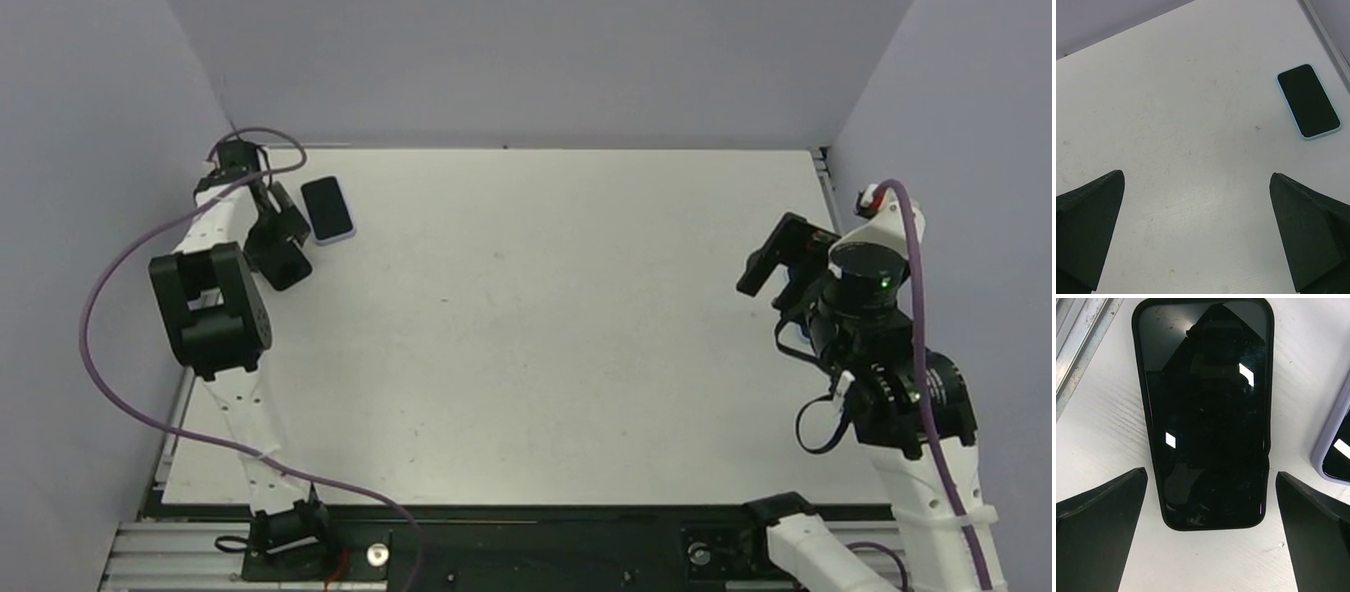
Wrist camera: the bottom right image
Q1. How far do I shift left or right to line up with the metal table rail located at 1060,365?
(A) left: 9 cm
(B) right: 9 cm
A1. A

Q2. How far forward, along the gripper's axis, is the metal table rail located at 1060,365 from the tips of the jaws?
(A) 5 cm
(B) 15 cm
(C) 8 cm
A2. A

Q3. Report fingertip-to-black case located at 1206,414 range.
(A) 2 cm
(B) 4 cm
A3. B

